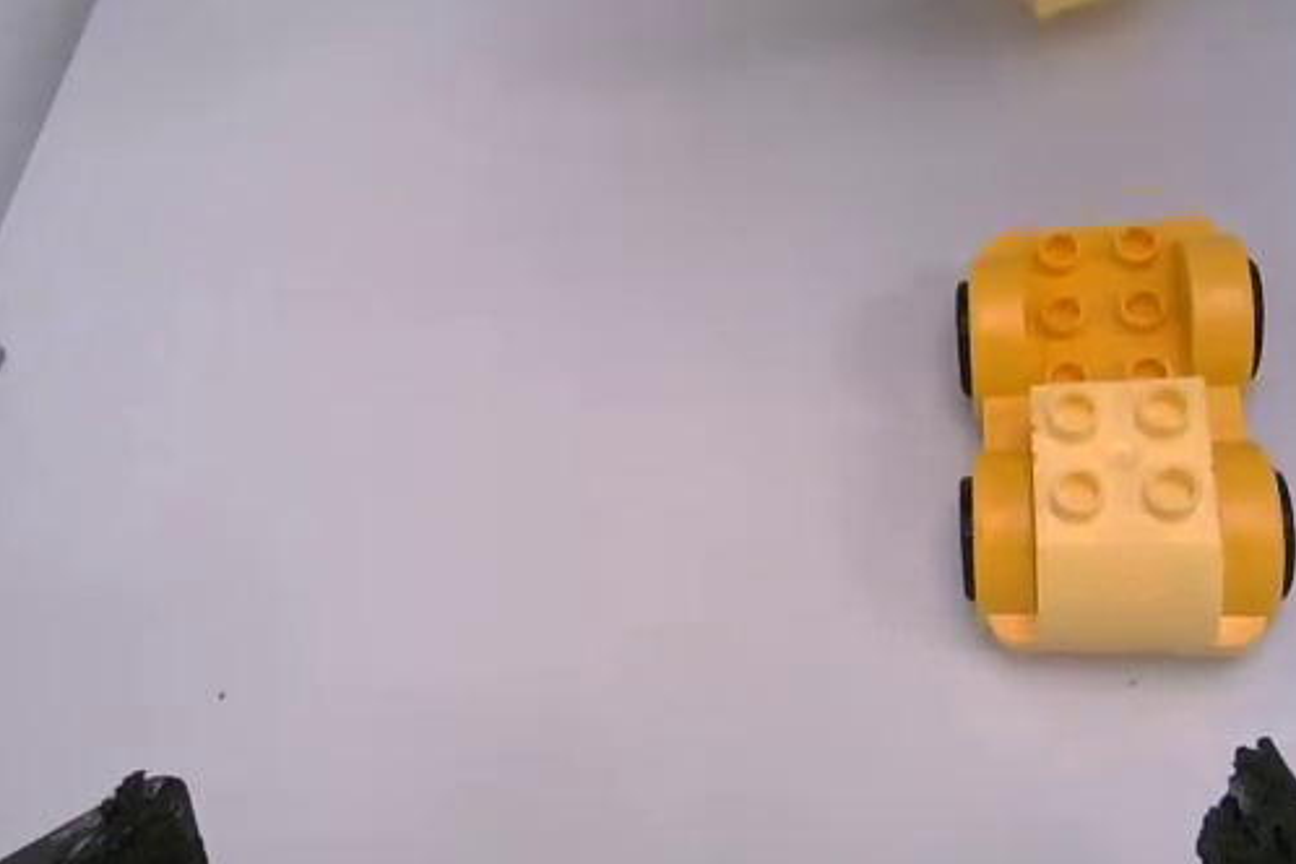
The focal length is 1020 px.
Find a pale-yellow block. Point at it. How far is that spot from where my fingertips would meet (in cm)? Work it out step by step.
Where the fingertips would meet: at (691, 834), depth ≈ 9.5 cm
Pale-yellow block: at (1128, 545), depth ≈ 18.4 cm
Forward = object depth - fingertip depth = 18.4 - 9.5 = 8.9 cm
Right of the fingertips ≈ 8.0 cm
Down from the fingertips ≈ -2.0 cm
Total distance = sqrt(forward^2 + right^2 + down^2) = sqrt(8.9^2 + 8.0^2 + (-2.0)^2) = 12.1 cm
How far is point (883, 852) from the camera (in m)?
0.212
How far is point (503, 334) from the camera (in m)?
0.292
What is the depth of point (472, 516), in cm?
27.3
